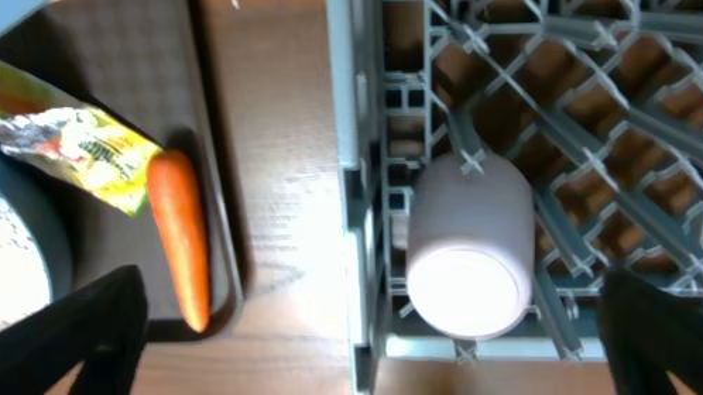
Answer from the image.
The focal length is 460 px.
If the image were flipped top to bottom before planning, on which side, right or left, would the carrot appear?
Left
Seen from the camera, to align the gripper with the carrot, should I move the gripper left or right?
Left
